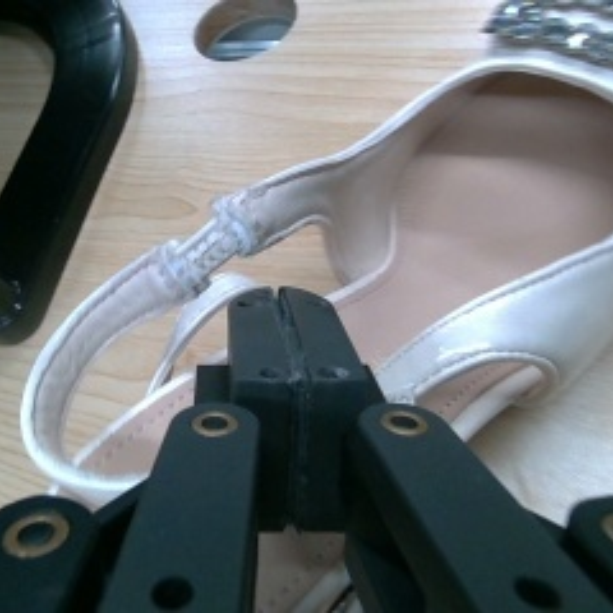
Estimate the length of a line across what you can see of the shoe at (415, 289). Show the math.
Real size ~ 7.3 cm
Opposite edges: (327, 159), (498, 410)
Size in pixels = sqrt((498 - 327)**2 + (410 - 159)**2) = 304 px
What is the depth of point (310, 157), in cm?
21.0
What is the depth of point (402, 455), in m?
0.07
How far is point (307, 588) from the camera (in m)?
0.10
